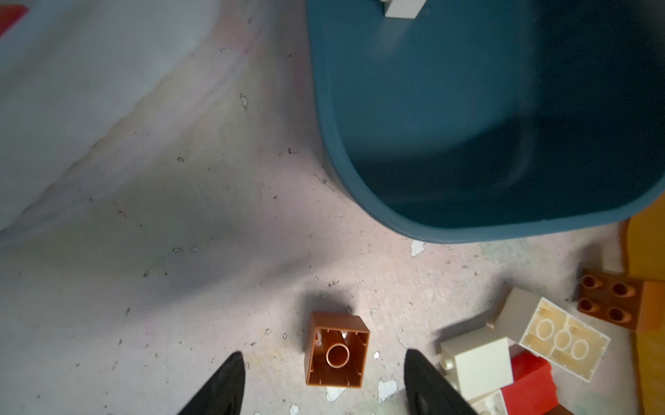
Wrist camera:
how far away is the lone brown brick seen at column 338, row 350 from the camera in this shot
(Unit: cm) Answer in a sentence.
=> The camera is separated from the lone brown brick seen at column 338, row 350 by 13.5 centimeters.
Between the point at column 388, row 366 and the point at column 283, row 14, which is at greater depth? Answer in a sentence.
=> Ranking the point at column 388, row 366 and the point at column 283, row 14 by depth, the farther comes out as the point at column 388, row 366.
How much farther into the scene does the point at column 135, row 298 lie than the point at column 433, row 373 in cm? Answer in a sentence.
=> The distance from the camera to the point at column 135, row 298 exceeds that to the point at column 433, row 373 by 5.5 centimeters.
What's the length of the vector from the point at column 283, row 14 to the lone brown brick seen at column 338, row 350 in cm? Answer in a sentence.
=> As the crow flies, the point at column 283, row 14 to the lone brown brick seen at column 338, row 350 is 18.2 centimeters.
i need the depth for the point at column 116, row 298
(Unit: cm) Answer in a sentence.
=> In camera coordinates, the point at column 116, row 298 has a depth of 13.1 centimeters.
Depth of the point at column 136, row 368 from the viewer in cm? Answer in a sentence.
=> The distance from the camera to the point at column 136, row 368 is 13.5 centimeters.
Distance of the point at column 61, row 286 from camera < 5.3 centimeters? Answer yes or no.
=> no
